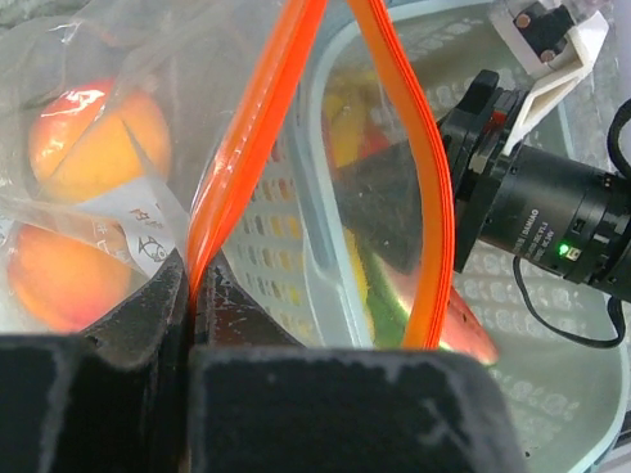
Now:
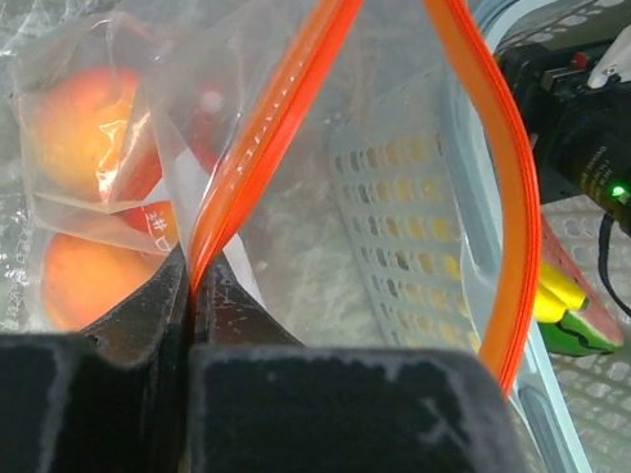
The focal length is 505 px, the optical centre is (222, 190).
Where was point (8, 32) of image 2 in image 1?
out of view
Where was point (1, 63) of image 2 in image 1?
out of view
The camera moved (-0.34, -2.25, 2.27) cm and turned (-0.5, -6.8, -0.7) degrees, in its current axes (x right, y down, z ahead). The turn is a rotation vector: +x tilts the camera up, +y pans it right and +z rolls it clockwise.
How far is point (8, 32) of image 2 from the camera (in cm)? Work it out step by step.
In image 1: out of view, so can't triangulate
Estimated depth: about 32.0 cm
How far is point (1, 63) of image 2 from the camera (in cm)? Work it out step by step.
In image 1: out of view, so can't triangulate
Estimated depth: about 31.8 cm
